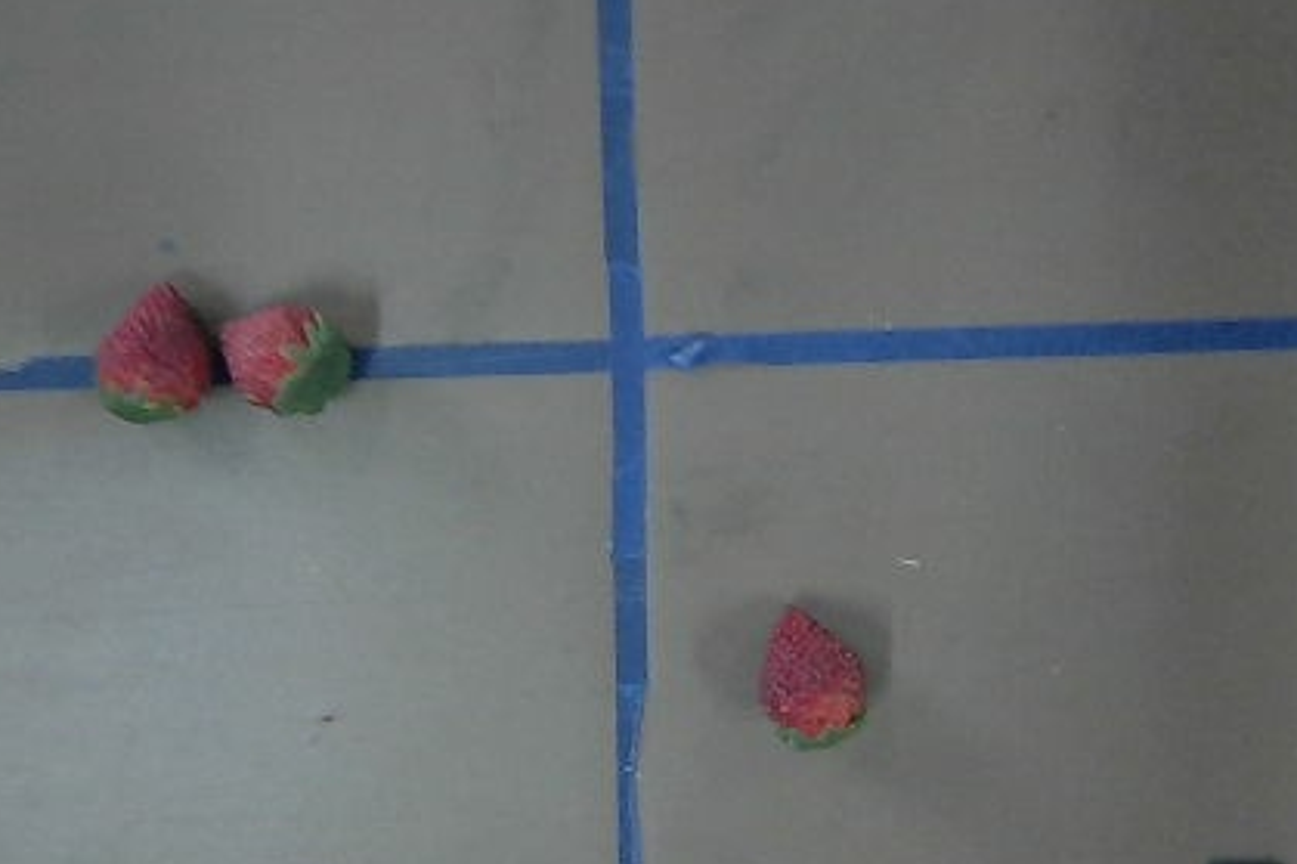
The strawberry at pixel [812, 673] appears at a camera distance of 40.9 cm.
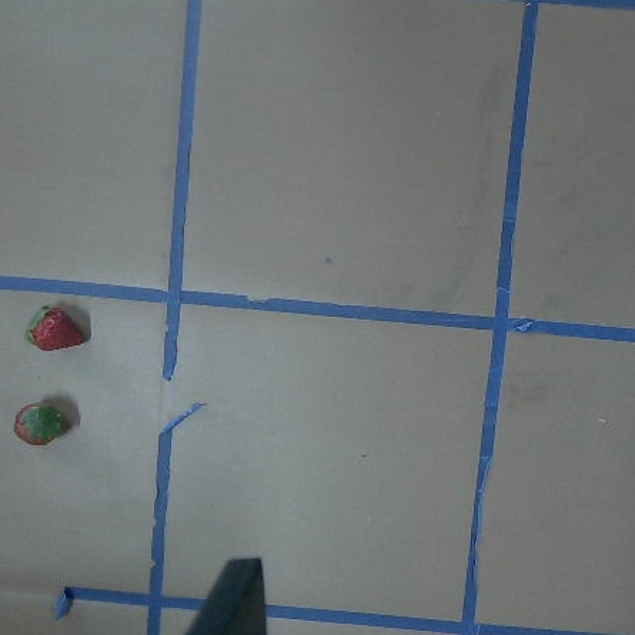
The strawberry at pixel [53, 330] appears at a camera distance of 46.7 cm.
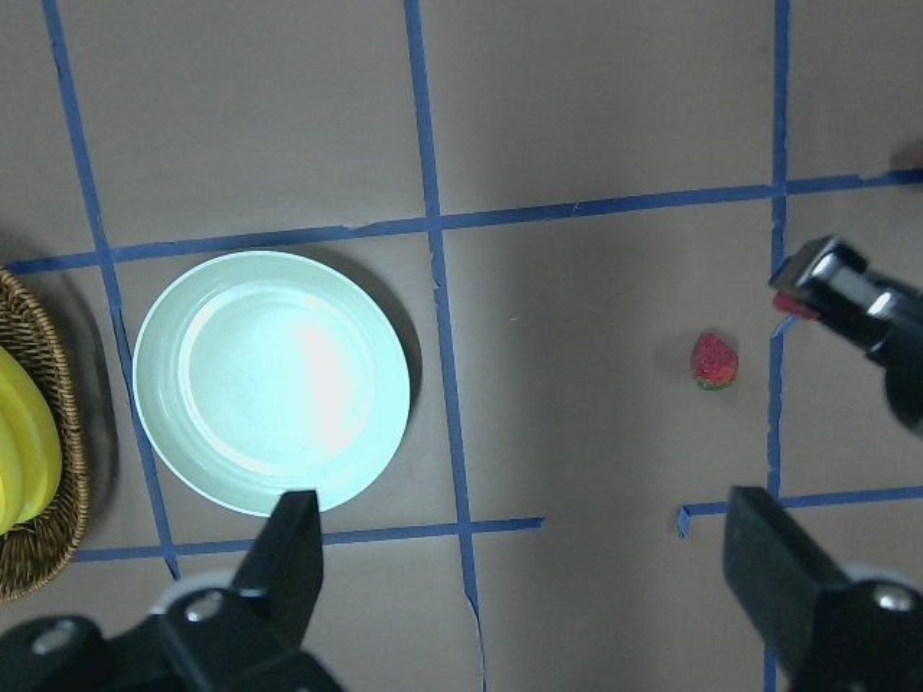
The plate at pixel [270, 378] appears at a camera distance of 49.4 cm.
